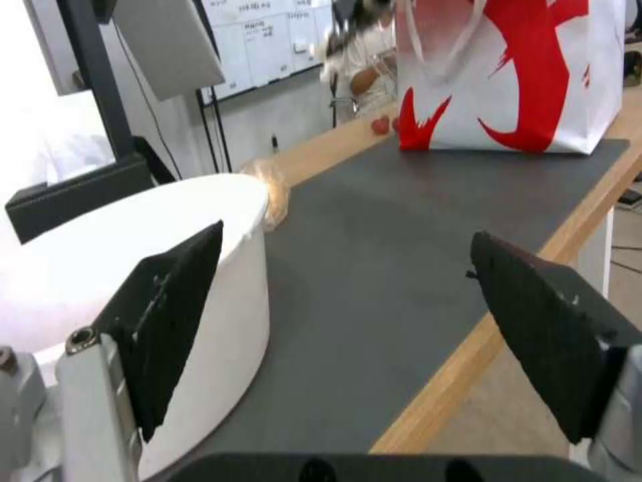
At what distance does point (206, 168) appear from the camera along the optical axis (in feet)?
9.732

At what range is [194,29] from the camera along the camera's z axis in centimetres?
155.1

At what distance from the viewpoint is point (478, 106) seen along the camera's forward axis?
18.08 inches

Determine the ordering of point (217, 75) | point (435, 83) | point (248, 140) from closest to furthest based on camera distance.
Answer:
point (435, 83) < point (217, 75) < point (248, 140)

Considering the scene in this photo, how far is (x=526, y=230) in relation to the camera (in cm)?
32.0

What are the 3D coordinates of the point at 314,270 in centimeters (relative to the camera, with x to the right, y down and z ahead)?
(-0.5, 2.4, 34.6)

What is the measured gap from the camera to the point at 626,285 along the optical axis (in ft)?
4.289

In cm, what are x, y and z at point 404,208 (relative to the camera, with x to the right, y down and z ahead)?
(10.8, -3.0, 41.5)

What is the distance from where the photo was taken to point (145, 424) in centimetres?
7.9

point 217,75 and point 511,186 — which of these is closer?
point 511,186

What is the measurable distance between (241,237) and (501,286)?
13.9cm

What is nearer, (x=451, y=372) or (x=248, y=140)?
(x=451, y=372)

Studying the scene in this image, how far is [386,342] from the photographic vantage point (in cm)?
24.5

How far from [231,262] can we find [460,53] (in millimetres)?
397

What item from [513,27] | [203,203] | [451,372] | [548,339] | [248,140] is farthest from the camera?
[248,140]

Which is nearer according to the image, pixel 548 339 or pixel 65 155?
pixel 548 339

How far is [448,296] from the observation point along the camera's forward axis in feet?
0.887

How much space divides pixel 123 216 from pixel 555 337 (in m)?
0.359

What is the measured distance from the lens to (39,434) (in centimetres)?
6.7

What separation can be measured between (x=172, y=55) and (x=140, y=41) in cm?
16.7

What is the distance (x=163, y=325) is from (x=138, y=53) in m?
2.015

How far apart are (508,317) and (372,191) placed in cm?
38.9

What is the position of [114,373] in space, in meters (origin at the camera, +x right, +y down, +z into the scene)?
(-0.043, 0.021, 0.068)
